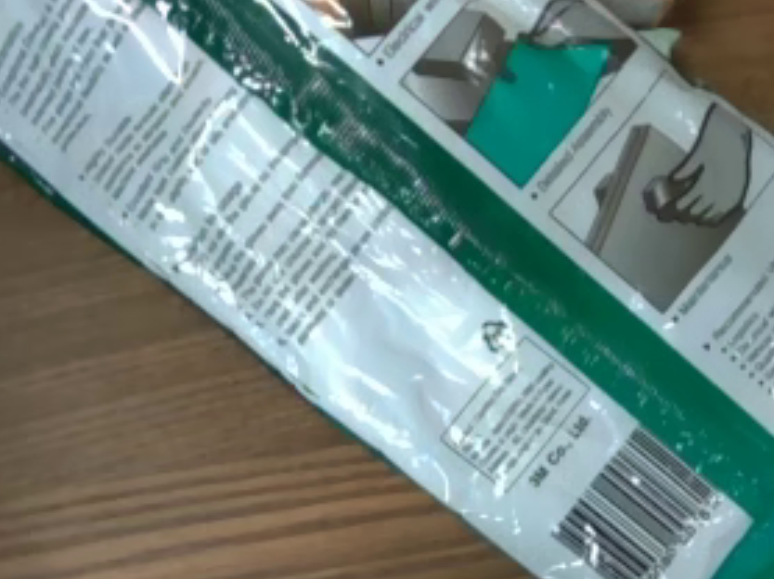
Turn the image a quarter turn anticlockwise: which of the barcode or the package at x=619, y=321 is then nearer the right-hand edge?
The barcode.
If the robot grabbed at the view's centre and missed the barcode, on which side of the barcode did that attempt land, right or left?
Left.
